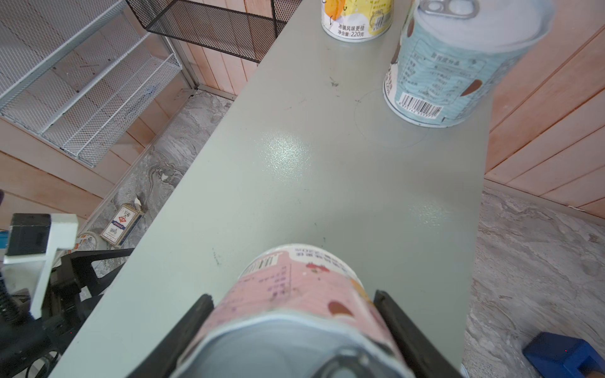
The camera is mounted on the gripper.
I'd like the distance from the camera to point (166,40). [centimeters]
around 58.8 cm
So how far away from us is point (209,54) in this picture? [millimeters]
around 633 mm
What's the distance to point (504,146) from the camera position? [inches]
around 17.7 in
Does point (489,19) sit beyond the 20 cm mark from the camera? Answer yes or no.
no
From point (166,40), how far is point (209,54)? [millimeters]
around 113 mm
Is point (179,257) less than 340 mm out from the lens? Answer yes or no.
yes
